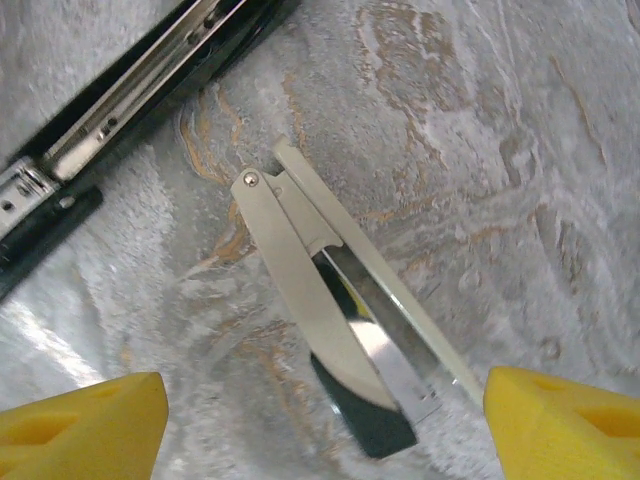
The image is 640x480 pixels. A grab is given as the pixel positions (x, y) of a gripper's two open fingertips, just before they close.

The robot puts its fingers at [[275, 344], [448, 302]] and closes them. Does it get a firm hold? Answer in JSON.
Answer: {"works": true}

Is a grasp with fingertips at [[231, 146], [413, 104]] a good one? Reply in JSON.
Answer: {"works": false, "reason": "off_balance"}

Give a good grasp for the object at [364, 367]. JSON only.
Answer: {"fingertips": [[276, 344], [395, 248]]}

